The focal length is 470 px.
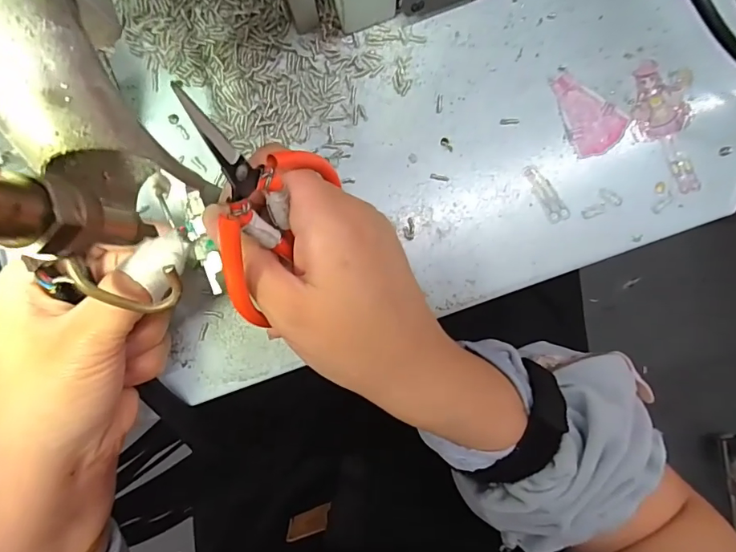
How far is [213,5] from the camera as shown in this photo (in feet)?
0.770

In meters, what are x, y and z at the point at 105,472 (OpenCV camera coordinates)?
(-0.114, 0.086, 0.203)

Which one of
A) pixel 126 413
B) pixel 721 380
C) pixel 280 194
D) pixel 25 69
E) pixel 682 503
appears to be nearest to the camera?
pixel 25 69

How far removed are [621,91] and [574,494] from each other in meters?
0.197

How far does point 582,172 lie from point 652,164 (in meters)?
0.035

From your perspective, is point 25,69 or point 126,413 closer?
point 25,69

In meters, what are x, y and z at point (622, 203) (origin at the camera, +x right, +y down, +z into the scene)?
(0.128, -0.036, 0.233)

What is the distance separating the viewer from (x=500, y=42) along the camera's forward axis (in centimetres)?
23.4

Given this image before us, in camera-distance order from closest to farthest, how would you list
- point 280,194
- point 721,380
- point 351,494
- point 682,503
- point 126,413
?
point 280,194 → point 126,413 → point 682,503 → point 351,494 → point 721,380

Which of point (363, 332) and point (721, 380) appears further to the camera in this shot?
point (721, 380)

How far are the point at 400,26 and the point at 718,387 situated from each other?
4.379ft

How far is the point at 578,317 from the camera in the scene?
1.571ft

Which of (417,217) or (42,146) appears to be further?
(417,217)

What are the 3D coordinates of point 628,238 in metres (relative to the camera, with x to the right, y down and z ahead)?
(0.131, -0.019, 0.234)

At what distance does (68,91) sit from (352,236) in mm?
95

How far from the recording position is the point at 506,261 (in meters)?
0.237

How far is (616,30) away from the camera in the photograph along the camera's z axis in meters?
0.232

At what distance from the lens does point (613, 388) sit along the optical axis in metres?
0.238

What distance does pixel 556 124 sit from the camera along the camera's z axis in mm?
234

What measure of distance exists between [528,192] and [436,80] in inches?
2.88

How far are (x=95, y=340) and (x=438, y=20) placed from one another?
0.704ft

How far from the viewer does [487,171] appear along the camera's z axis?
236 millimetres

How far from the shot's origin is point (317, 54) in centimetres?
23.5
